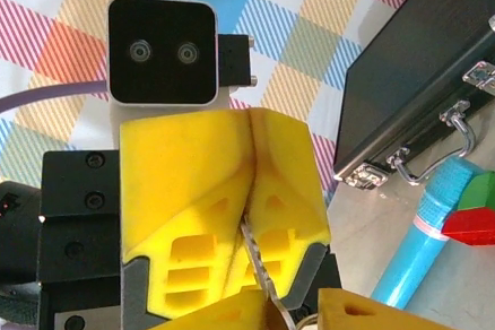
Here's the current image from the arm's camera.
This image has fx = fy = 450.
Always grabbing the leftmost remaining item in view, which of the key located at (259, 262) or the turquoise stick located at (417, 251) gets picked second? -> The turquoise stick
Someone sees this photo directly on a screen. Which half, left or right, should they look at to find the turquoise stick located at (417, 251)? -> Right
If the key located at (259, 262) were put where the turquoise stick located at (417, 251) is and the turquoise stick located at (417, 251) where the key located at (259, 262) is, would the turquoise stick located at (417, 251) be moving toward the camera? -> Yes
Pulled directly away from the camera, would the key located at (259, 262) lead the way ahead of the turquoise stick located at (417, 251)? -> No
